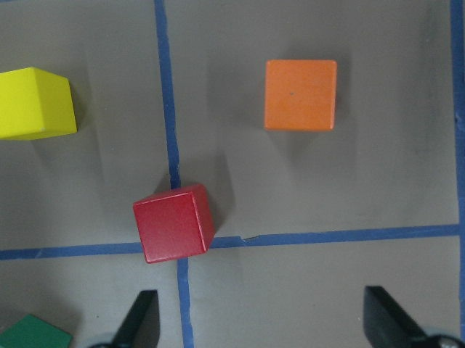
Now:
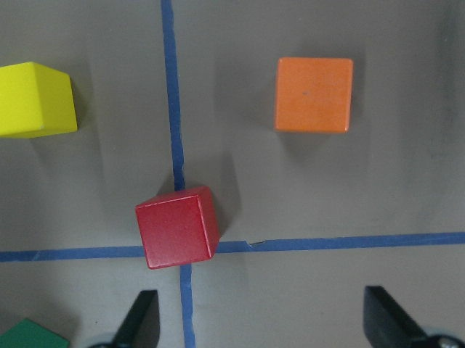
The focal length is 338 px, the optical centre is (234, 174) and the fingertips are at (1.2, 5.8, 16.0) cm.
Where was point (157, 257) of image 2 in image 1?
[154, 251]
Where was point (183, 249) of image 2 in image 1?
[179, 244]
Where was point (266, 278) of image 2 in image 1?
[260, 271]
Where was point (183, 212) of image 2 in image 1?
[178, 208]
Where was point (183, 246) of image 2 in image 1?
[179, 241]
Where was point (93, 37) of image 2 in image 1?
[90, 42]
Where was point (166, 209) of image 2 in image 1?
[162, 206]
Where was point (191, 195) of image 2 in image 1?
[185, 192]
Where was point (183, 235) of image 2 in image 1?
[179, 231]
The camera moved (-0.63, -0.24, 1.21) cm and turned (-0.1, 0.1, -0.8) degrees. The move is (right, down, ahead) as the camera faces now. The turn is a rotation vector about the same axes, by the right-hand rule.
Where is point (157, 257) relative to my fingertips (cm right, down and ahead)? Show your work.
In image 1: (154, 251)
Lens distortion: small
With the camera's turn undone = (154, 251) rotated by (0.1, -0.1, 0.8) degrees = (152, 249)
Shift in y = 249 − 257 = -8 px, too small to triangulate
Depth by eye ≈ 24.7 cm
Right of the camera = (x − centre x) × depth / focal length = (157 − 234) × 24.7 / 338 = -5.6 cm
Down from the camera = (y − centre y) × depth / focal length = (257 − 174) × 24.7 / 338 = 6.1 cm
Offset = (right, down, depth) − fingertips = (-5.6, 6.1, 24.7) − (1.2, 5.8, 16.0) = (-6.8, 0.3, 8.7) cm
Would closing now pinch that exact spot? no
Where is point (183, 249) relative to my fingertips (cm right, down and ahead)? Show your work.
In image 1: (179, 244)
Lens distortion: small
With the camera's turn undone = (179, 244) rotated by (0.1, -0.1, 0.8) degrees = (177, 243)
Shift in x = 177 − 183 = -6 px, too small to triangulate
Depth by eye ≈ 24.4 cm
Right of the camera = (x − centre x) × depth / focal length = (183 − 234) × 24.4 / 338 = -3.7 cm
Down from the camera = (y − centre y) × depth / focal length = (249 − 174) × 24.4 / 338 = 5.4 cm
Offset = (right, down, depth) − fingertips = (-3.7, 5.4, 24.4) − (1.2, 5.8, 16.0) = (-4.9, -0.4, 8.4) cm
Would closing now pinch that exact spot? no
